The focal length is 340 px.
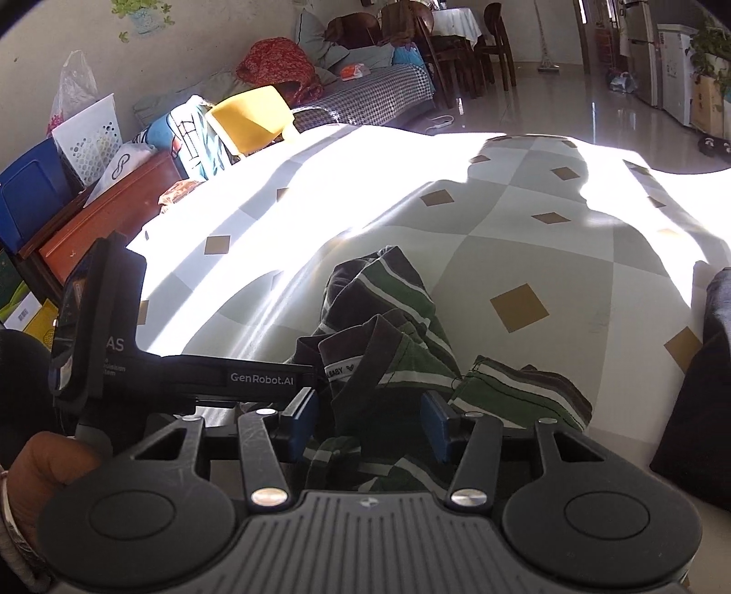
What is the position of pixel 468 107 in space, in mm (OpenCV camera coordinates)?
(708, -1487, 2005)

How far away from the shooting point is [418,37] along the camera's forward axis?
1624mm

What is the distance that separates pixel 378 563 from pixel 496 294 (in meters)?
0.290

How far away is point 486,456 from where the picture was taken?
71 mm

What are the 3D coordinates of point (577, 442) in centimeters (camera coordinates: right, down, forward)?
(5.4, 3.2, 7.1)

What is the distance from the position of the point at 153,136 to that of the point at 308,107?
0.568 meters

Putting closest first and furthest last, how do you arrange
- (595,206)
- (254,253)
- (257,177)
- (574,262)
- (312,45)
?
(574,262), (595,206), (254,253), (257,177), (312,45)

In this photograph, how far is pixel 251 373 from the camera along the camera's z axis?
0.537 feet

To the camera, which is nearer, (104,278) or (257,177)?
(104,278)

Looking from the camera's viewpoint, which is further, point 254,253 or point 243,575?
point 254,253

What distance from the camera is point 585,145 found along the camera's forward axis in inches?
22.47

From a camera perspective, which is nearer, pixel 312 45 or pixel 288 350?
pixel 288 350

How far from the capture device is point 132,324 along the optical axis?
0.137 m

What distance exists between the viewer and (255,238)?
0.567 m

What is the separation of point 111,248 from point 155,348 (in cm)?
35.8

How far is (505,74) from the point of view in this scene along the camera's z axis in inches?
84.73

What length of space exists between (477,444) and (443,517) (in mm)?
30

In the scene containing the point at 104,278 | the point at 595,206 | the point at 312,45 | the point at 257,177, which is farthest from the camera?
the point at 312,45

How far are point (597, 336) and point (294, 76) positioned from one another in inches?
55.46

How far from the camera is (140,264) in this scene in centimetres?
14.5

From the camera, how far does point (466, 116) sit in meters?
1.865

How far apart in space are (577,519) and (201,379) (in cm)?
15.9

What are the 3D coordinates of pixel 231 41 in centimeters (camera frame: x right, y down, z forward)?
(-71.4, -144.8, 123.6)
